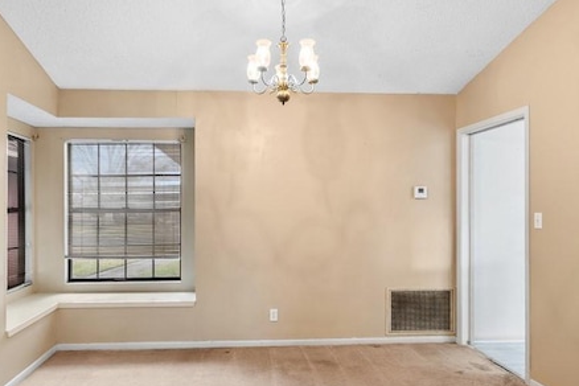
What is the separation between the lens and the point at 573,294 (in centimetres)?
290

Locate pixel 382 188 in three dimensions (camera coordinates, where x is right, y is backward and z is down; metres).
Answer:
(0.91, -4.08, -0.04)

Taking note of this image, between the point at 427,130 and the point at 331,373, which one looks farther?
the point at 427,130

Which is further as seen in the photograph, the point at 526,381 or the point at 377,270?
the point at 377,270

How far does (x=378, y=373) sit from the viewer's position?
3.35 m

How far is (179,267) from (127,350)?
1011 mm

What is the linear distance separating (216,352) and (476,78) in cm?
355

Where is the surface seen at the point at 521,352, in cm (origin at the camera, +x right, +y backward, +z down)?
(215, -395, 150)

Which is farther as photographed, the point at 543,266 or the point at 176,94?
the point at 176,94

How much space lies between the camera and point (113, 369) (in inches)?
125

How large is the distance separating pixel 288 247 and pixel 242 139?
1158 millimetres

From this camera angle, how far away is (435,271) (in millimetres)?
4169

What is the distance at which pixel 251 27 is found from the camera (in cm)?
300

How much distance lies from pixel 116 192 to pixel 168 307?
1.43 metres

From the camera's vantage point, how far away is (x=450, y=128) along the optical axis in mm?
4233

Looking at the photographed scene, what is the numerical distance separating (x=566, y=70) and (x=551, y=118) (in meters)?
0.33

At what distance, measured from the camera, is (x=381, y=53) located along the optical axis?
3.49 meters

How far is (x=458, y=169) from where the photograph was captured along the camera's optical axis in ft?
13.7

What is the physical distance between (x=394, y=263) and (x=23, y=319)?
11.2ft

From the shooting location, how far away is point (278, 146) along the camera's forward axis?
3.90 meters

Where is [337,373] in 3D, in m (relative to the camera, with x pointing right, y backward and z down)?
(0.38, -3.31, 1.49)
